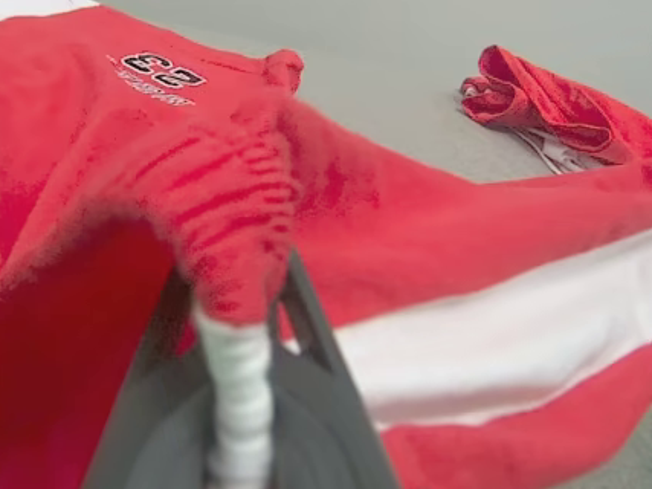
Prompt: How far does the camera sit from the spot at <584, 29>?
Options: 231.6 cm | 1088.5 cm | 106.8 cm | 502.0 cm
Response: 106.8 cm

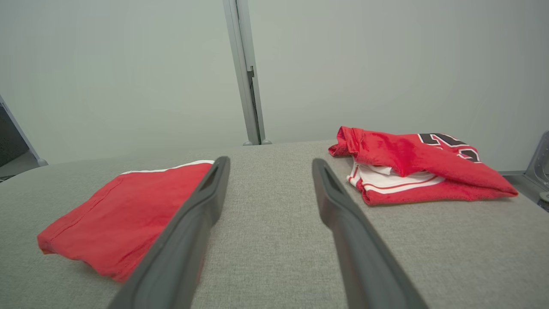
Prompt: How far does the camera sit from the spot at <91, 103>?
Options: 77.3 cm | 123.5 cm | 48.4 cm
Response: 77.3 cm

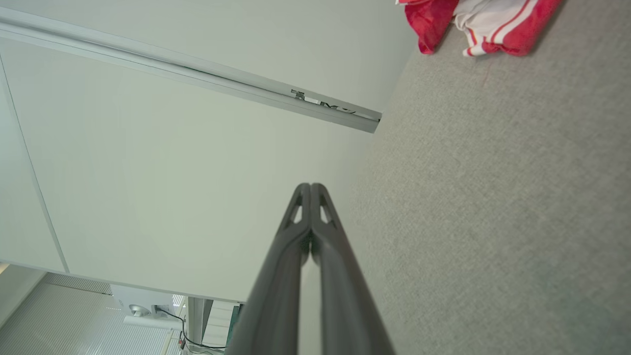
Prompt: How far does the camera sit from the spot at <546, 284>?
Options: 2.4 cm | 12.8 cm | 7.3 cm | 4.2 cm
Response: 12.8 cm

